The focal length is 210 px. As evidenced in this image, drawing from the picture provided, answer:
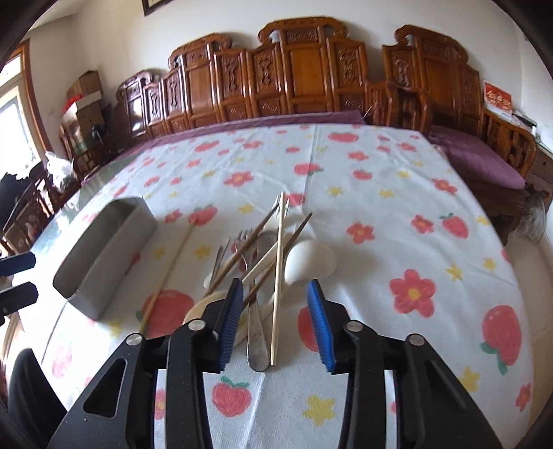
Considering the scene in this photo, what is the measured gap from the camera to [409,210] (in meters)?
0.26

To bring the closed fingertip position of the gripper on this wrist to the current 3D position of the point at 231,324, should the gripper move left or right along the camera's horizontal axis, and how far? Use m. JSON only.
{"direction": "left", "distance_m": 0.021}

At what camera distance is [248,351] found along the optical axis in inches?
6.52

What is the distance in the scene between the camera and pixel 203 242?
0.27m

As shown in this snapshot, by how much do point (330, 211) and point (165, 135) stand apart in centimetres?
161.0

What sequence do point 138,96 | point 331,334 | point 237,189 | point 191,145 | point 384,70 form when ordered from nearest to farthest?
point 331,334 → point 237,189 → point 191,145 → point 384,70 → point 138,96

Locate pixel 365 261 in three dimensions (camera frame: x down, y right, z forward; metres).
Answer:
(0.030, 0.098, 0.215)

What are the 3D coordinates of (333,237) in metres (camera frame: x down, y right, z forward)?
(0.005, 0.068, 0.247)

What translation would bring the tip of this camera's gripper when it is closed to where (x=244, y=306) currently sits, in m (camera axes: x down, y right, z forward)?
(0.034, -0.031, 0.065)

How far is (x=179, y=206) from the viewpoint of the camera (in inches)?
13.79

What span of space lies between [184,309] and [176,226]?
15.2 cm

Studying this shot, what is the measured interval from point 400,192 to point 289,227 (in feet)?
0.62

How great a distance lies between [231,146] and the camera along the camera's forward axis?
1.709 feet

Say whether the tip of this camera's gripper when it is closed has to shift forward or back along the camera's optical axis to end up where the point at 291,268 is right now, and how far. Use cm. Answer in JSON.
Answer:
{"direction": "forward", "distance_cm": 7.3}

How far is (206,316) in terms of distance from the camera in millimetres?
86

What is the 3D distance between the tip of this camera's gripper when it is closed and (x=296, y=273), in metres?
0.07

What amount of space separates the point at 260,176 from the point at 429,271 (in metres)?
0.31

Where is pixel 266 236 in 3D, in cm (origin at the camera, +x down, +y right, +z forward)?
(0.4, -1.1, 24.6)

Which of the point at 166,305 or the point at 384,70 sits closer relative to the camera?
the point at 166,305

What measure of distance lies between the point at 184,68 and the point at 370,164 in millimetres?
1474

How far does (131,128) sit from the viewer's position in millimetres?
1401

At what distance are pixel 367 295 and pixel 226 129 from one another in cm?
115.3

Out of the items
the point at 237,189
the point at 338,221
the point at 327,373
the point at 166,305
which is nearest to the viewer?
the point at 327,373

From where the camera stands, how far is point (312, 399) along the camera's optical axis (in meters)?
0.13

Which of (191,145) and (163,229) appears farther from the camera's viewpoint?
(191,145)

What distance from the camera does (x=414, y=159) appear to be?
1.195 feet

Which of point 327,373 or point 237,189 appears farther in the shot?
point 237,189
